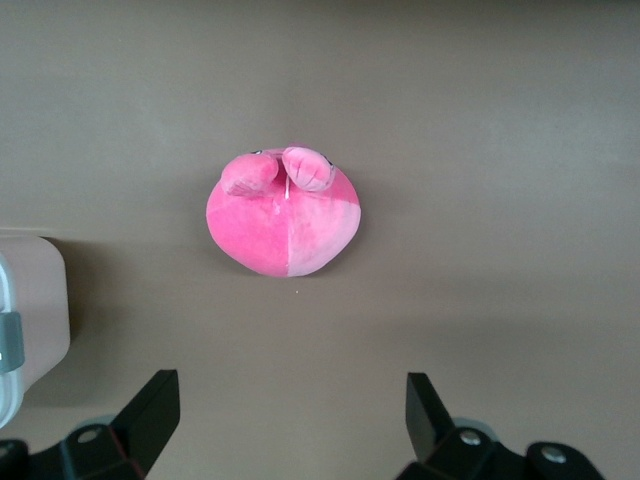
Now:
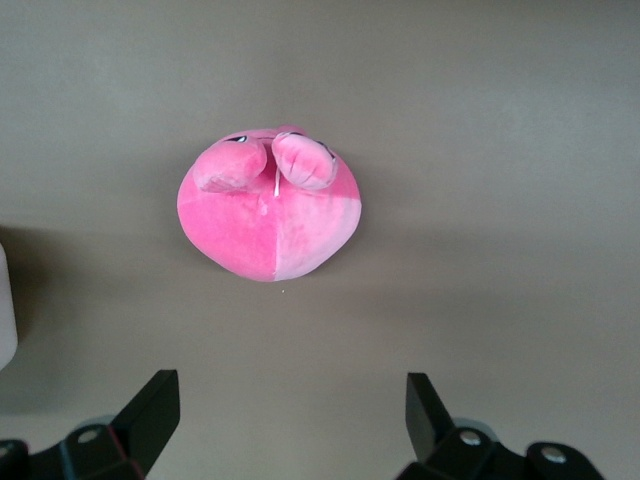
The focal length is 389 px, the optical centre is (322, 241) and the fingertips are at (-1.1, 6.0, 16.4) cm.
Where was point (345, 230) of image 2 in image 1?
[347, 230]
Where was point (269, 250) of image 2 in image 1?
[282, 244]
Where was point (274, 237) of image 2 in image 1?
[286, 232]
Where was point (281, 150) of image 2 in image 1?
[289, 159]
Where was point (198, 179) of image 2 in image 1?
[225, 184]
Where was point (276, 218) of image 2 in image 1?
[287, 216]
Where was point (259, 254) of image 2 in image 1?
[274, 248]
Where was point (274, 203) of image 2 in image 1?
[285, 204]
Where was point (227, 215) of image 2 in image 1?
[247, 216]
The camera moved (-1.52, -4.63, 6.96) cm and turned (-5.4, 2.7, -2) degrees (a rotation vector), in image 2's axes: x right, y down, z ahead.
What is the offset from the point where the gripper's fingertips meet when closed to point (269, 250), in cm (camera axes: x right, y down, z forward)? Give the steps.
In image 1: (282, 244)
Lens distortion: small
Without the rotation = (282, 244) rotated by (5.4, -2.7, 2) degrees = (264, 205)
Parallax in y = 205 - 250 = -45 px
Pixels from centre = 205 - 241 = -36 px
Depth = (focal length * move down - pixels from centre * move ahead) / parallax = (389 * (-4.63) - (-36) * 6.96) / (-45) = (-1801.07 - (-250.56)) / (-45) = -1550.51 / (-45) = 34.5 cm
Right of the camera = (x - centre x) * depth / focal length = (269 - 322) * 34.5 / 389 = -4.7 cm
Down from the camera = (y - centre y) * depth / focal length = (250 - 241) * 34.5 / 389 = 0.8 cm
From the fingertips = (right, down, depth) - fingertips = (-4.7, 0.8, 34.5) - (-1.1, 6.0, 16.4) = (-3.6, -5.2, 18.1) cm
Between the fingers? no
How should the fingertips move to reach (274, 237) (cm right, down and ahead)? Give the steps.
In image 1: (286, 232)
Lens distortion: small
Without the rotation = (286, 232) rotated by (5.4, -2.7, 2) degrees = (268, 193)
Parallax in y = 193 - 237 = -44 px
Pixels from centre = 193 - 241 = -48 px
Depth = (focal length * move down - pixels from centre * move ahead) / parallax = (389 * (-4.63) - (-48) * 6.96) / (-44) = (-1801.07 - (-334.08)) / (-44) = -1466.99 / (-44) = 33.3 cm
Right of the camera = (x - centre x) * depth / focal length = (274 - 322) * 33.3 / 389 = -4.1 cm
Down from the camera = (y - centre y) * depth / focal length = (237 - 241) * 33.3 / 389 = -0.3 cm
From the fingertips = (right, down, depth) - fingertips = (-4.1, -0.3, 33.3) - (-1.1, 6.0, 16.4) = (-3.0, -6.3, 16.9) cm
Between the fingers? no
